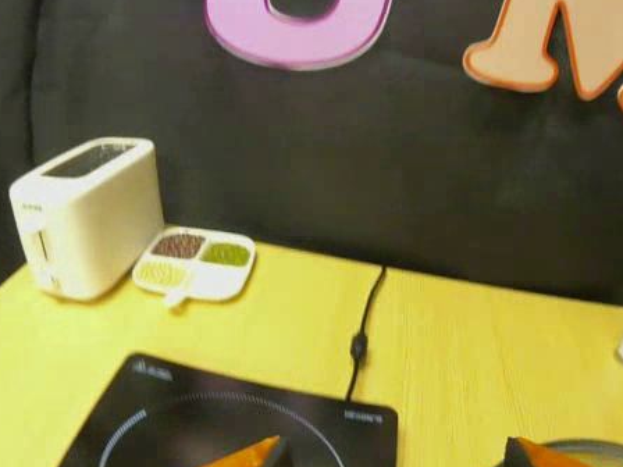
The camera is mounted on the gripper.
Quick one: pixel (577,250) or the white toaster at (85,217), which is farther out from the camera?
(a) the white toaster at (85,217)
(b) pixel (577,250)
(b) pixel (577,250)
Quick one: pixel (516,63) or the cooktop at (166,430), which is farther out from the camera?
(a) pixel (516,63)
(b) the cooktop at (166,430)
(a) pixel (516,63)
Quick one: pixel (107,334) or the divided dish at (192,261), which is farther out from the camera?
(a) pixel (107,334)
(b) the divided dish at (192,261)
(b) the divided dish at (192,261)
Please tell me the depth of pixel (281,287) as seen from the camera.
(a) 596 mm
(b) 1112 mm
(a) 596 mm
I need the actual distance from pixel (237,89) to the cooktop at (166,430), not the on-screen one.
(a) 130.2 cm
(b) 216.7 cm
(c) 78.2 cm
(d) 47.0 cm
(d) 47.0 cm
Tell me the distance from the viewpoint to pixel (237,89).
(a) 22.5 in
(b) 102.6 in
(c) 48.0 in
(a) 22.5 in
